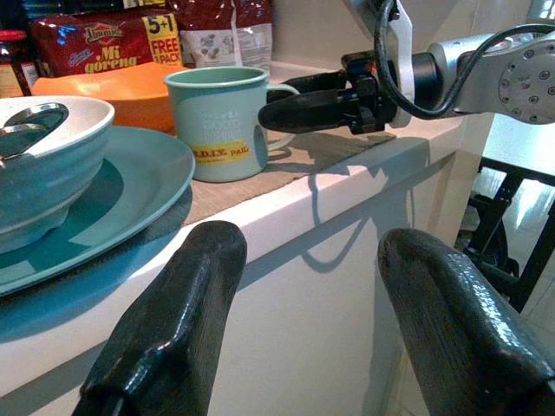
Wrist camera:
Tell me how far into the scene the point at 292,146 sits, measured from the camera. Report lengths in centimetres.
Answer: 35.6
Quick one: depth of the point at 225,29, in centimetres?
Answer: 54.7
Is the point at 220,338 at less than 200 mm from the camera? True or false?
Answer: true
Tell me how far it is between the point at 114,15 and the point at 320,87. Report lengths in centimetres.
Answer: 34.4
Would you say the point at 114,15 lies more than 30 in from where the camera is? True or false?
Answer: false
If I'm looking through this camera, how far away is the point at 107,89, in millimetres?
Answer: 443
